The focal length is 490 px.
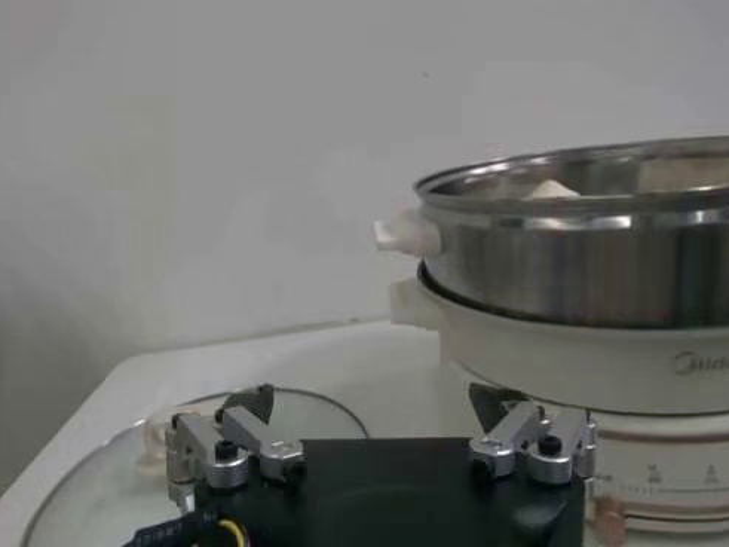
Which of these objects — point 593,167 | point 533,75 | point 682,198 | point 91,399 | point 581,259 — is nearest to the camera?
point 682,198

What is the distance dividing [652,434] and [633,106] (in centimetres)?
53.4

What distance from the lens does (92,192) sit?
2.118 ft

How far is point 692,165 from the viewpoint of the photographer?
0.452m

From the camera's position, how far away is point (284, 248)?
0.691m

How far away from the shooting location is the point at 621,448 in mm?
291

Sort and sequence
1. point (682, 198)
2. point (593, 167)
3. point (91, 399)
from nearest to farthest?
1. point (682, 198)
2. point (593, 167)
3. point (91, 399)

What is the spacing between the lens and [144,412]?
54.8cm

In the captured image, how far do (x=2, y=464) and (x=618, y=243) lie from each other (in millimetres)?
921

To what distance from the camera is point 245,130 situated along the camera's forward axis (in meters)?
0.639

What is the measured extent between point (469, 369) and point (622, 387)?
103 millimetres

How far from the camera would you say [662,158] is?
1.543 ft

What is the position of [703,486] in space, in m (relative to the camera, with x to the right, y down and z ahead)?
(0.195, 0.123, 0.287)

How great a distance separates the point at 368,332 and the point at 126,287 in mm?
353

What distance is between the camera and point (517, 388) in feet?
1.065

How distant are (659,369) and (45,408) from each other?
815 millimetres

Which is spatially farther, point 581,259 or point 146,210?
point 146,210

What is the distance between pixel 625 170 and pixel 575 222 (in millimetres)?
269

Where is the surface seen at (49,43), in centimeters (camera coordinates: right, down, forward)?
(-39.1, -28.4, 59.0)

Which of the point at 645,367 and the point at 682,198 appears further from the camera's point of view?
the point at 645,367

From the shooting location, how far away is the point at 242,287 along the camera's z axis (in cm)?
70.2

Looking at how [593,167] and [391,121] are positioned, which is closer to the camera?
[593,167]

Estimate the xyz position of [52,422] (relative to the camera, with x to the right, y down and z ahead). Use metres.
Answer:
(-0.489, 0.233, 0.737)
